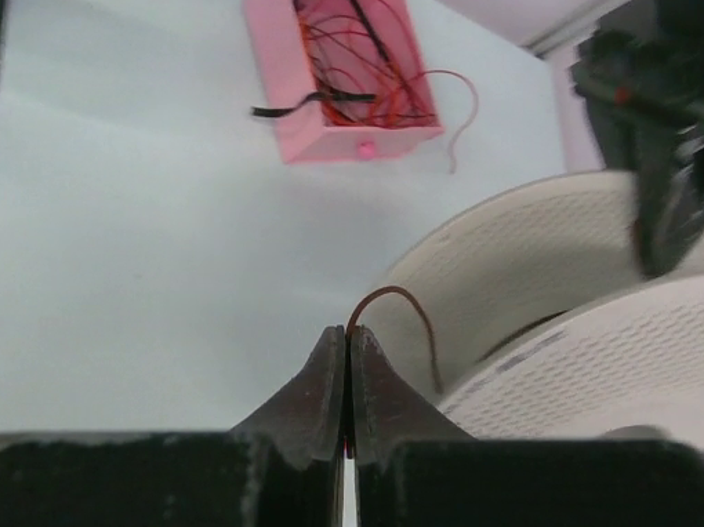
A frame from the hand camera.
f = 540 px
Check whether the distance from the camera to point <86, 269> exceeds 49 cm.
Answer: No.
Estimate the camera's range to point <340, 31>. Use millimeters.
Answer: 549 mm.
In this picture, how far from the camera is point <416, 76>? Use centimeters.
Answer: 54.2 cm.
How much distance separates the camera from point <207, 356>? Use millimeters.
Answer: 419 mm.
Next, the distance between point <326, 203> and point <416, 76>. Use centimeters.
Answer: 15.9 cm.
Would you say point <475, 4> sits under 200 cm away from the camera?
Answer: Yes.
